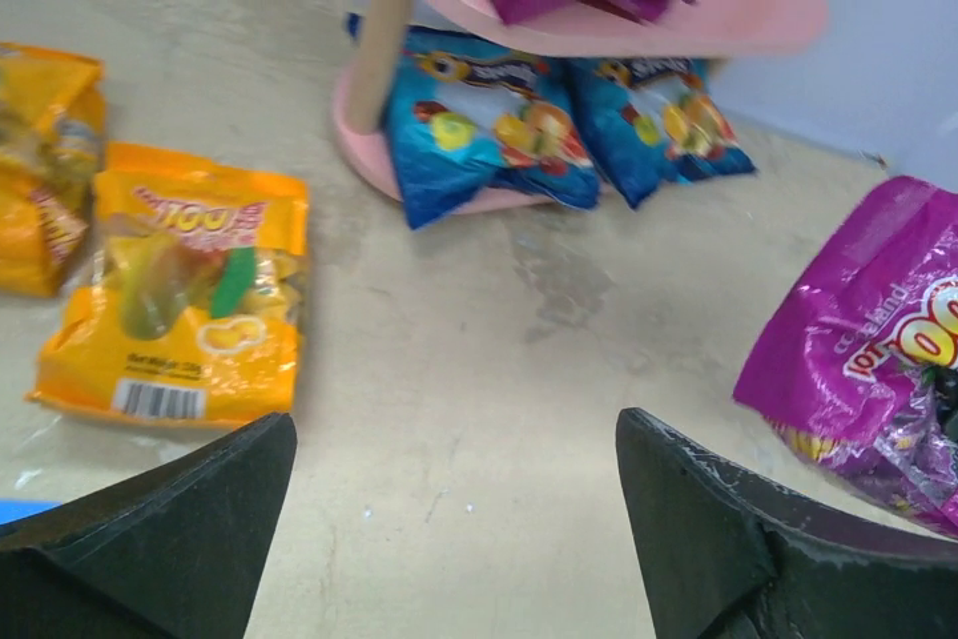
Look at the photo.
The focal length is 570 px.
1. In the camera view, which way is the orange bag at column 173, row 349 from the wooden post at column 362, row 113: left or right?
Left.
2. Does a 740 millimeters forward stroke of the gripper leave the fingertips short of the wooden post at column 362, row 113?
No.
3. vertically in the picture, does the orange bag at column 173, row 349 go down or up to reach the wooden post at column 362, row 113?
Up.
